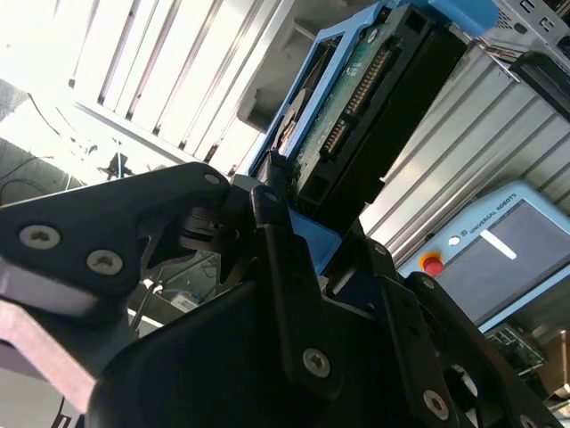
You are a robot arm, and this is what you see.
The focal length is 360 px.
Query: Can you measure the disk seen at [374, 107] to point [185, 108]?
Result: ~40.8 cm
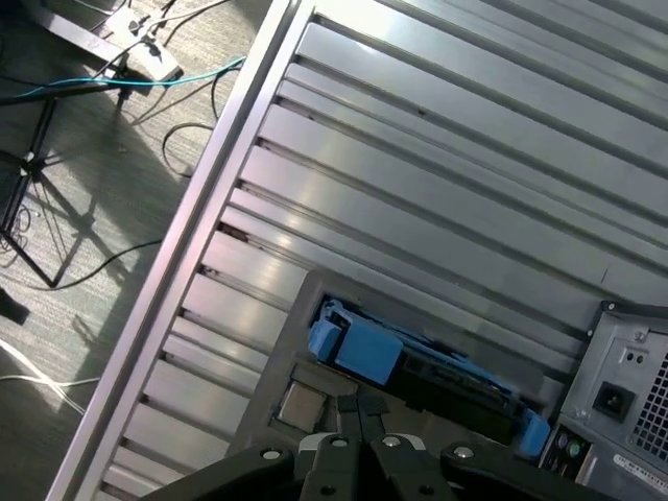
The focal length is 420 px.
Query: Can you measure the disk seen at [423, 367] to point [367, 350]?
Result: ~2.9 cm
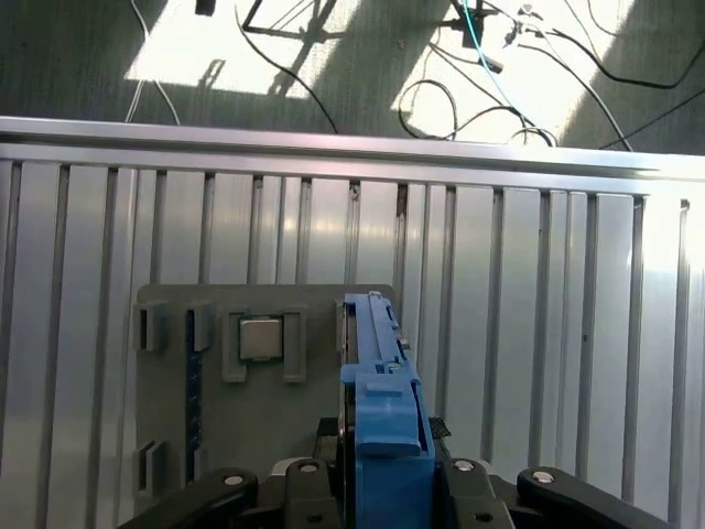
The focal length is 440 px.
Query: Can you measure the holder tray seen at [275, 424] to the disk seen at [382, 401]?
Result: ~24.1 cm
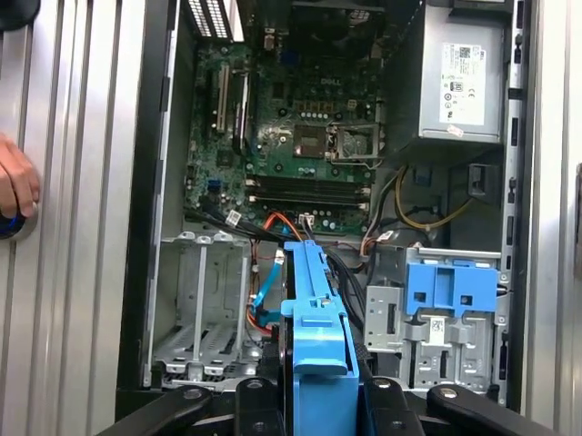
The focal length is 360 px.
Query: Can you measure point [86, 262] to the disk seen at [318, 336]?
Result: ~46.1 cm
